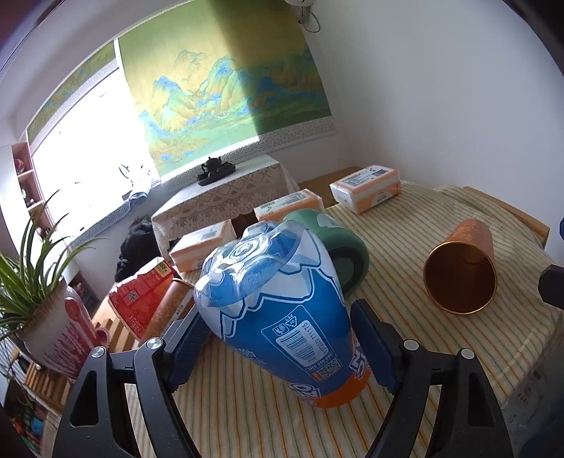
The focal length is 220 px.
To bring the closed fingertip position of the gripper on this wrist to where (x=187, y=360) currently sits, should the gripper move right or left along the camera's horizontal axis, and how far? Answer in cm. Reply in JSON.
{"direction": "left", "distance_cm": 4.0}

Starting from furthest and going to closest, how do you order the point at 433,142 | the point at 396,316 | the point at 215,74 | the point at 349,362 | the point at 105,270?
the point at 105,270 > the point at 215,74 > the point at 433,142 > the point at 396,316 > the point at 349,362

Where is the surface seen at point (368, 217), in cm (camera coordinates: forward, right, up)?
(34.8, 14.4, 3.7)

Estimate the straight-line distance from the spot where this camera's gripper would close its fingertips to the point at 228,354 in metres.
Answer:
0.122

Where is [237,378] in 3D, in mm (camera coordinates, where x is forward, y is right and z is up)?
(170, -43, -130)

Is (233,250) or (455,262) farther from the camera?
(455,262)

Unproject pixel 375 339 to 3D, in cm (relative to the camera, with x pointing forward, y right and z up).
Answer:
(7.9, 3.8, -4.2)

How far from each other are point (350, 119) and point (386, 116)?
46.5cm

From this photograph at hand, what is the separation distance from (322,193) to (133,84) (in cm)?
179.0

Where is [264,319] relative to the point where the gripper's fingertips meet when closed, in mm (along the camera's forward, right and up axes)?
(-56, -7, 6)

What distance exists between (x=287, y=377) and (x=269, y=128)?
1.719 metres

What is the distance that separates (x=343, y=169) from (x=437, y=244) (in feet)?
5.495

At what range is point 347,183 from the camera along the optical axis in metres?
0.379

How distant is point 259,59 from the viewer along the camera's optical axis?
1.247m

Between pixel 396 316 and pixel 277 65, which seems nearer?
pixel 396 316

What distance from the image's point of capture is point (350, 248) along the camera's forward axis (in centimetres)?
19.3

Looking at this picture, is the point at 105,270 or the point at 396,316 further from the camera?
the point at 105,270

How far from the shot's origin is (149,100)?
1.213 meters

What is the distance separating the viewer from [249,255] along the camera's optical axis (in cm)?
8.9

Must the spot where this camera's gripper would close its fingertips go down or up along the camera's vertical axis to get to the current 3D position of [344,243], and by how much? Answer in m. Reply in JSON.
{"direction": "up", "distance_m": 0.031}

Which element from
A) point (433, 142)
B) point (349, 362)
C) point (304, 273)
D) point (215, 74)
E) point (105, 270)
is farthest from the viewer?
point (105, 270)

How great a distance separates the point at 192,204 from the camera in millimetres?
995

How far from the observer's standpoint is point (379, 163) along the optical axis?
139.6 cm

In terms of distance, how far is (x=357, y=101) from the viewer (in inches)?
49.71

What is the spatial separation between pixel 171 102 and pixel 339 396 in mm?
1880

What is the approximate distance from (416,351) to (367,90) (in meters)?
1.521

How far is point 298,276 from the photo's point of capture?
0.080 m
